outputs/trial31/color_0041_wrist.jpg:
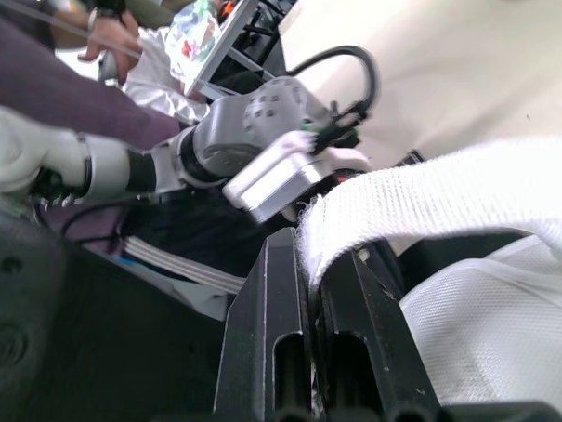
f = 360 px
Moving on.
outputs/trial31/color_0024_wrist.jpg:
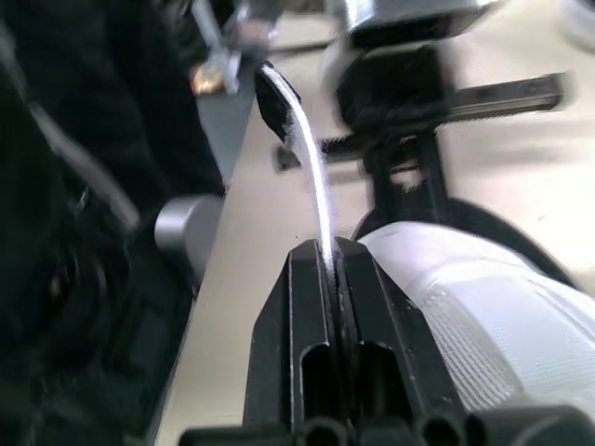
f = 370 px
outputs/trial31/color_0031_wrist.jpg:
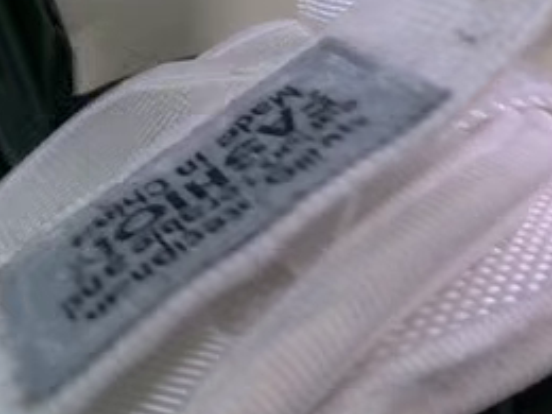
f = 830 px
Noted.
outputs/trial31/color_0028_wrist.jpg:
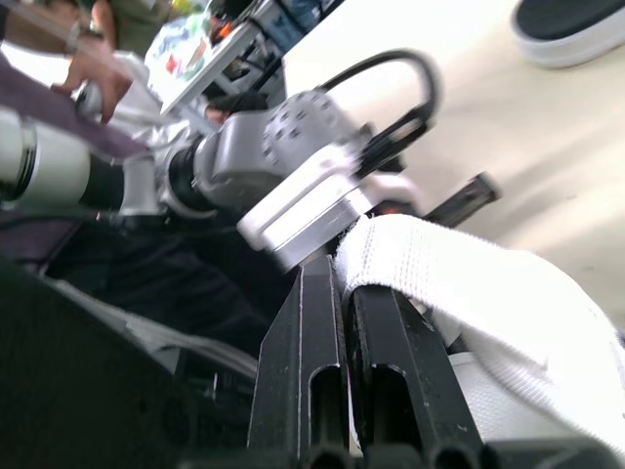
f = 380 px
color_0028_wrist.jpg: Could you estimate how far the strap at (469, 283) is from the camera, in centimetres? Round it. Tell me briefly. It's 8 centimetres away.
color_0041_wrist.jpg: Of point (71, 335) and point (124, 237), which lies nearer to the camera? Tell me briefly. It's point (71, 335).
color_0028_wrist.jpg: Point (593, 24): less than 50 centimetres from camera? yep
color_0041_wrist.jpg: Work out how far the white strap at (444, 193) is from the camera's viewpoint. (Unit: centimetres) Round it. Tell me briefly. Somewhere near 7 centimetres.
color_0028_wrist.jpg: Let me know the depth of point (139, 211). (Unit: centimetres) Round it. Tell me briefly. Approximately 31 centimetres.
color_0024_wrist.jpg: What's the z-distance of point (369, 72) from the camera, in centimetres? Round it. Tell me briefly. It's 15 centimetres away.
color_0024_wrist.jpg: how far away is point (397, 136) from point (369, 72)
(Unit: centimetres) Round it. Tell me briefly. It comes to 3 centimetres.
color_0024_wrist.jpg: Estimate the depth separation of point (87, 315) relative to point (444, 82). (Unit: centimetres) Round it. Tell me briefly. It's 12 centimetres farther away.
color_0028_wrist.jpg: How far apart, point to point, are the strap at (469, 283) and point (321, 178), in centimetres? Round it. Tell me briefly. Somewhere around 7 centimetres.
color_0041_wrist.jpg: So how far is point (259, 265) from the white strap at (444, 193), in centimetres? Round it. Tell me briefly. About 4 centimetres.
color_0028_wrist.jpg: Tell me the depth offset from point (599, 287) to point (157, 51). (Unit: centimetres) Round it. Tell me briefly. 112 centimetres.
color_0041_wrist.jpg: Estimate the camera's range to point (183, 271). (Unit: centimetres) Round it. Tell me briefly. The camera is 74 centimetres from point (183, 271).
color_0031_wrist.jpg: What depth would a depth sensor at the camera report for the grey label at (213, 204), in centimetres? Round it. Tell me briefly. About 6 centimetres from the camera.
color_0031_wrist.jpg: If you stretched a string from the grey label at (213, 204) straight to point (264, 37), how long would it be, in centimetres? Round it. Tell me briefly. I'd say 6 centimetres.
